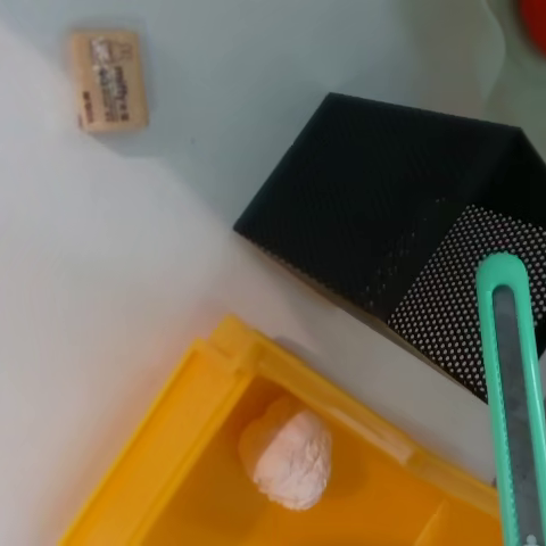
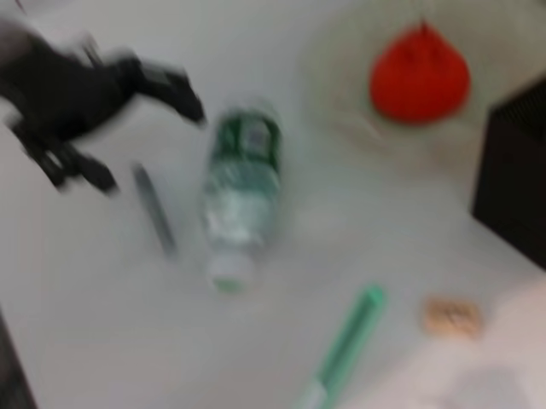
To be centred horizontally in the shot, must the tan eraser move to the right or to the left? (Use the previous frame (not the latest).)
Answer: Right
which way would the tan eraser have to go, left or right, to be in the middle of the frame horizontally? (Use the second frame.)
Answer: Left
